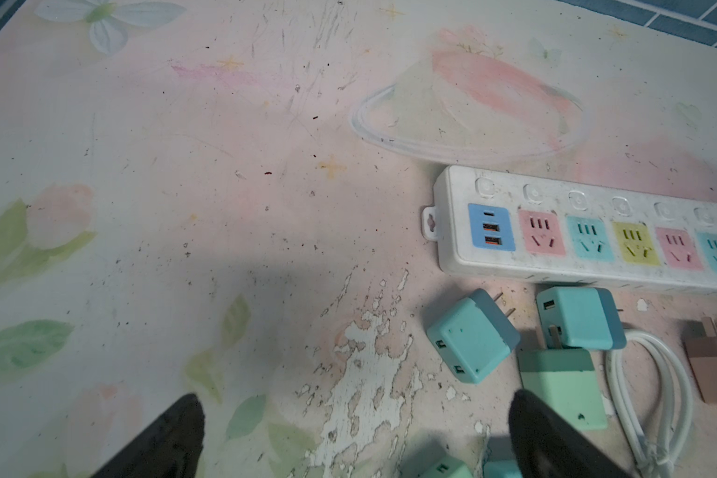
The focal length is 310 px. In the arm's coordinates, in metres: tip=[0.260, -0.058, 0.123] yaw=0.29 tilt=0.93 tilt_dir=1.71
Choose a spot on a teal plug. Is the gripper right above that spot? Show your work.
Teal plug: pixel (473, 336)
Going straight down, the gripper lands at: (313, 395)
Error right in the picture ≈ 0.100 m
Error up in the picture ≈ 0.032 m
Picture right, in the arm's axes = (cos(yaw), sin(yaw)) = (cos(0.29), sin(0.29)) = (0.958, 0.286)
Picture up, in the arm's axes = (-sin(yaw), cos(yaw)) = (-0.286, 0.958)
Move = error right × picture right + error up × picture up = 0.100 × (0.958, 0.286) + 0.032 × (-0.286, 0.958) = (0.087, 0.059) m
New position = tip + move = (0.260, -0.058) + (0.087, 0.059) = (0.347, 0.001) m
Length of the move = √(0.087² + 0.059²) = 0.105 m
Lined up (within 0.02 m)? 0.105 ≥ 0.02, so no
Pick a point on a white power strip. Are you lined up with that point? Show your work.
White power strip: pixel (538, 230)
Going straight down, the gripper lands at: (313, 395)
Error right in the picture ≈ 0.167 m
Error up in the picture ≈ 0.107 m
Picture right, in the arm's axes = (cos(yaw), sin(yaw)) = (cos(0.29), sin(0.29)) = (0.958, 0.286)
Picture up, in the arm's axes = (-sin(yaw), cos(yaw)) = (-0.286, 0.958)
Move = error right × picture right + error up × picture up = 0.167 × (0.958, 0.286) + 0.107 × (-0.286, 0.958) = (0.129, 0.150) m
New position = tip + move = (0.260, -0.058) + (0.129, 0.150) = (0.389, 0.092) m
Length of the move = √(0.129² + 0.150²) = 0.198 m
Lined up (within 0.02 m)? 0.198 ≥ 0.02, so no
